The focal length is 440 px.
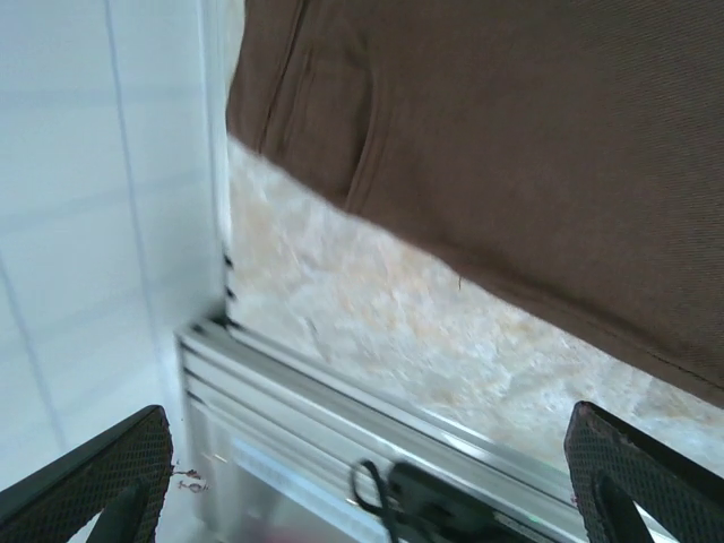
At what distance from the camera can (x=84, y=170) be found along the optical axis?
0.907 ft

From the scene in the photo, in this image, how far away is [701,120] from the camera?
0.526 feet

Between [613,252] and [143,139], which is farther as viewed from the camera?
[143,139]

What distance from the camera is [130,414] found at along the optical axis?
0.378 m

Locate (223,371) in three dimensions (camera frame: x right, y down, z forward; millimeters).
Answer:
(-120, 84, 386)

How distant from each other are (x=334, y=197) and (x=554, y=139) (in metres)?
0.109

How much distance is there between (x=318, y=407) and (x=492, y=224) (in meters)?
0.203

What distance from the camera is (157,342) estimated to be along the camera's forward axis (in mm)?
379

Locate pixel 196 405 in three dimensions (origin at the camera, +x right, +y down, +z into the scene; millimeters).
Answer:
(-161, 127, 433)

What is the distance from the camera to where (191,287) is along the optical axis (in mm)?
392

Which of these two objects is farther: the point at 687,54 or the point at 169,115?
the point at 169,115

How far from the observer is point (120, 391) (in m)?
0.361

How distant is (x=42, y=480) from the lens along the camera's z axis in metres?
0.064

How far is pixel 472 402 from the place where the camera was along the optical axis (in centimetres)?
26.5

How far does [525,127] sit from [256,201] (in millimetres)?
174

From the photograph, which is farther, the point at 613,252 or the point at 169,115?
the point at 169,115

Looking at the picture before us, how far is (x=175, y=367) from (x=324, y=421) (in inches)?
6.33

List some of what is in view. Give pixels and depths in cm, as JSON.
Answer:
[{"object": "brown cloth", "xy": [510, 147], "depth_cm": 19.4}, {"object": "rail", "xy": [339, 431], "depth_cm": 33.7}]
